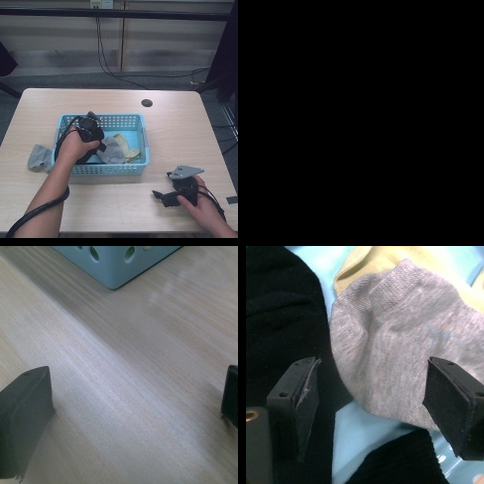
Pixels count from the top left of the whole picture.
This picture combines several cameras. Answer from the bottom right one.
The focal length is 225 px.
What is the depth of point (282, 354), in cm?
12.3
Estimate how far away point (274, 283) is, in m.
0.129
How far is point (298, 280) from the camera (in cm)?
13.4
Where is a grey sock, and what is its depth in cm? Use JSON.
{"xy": [420, 344], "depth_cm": 12.8}
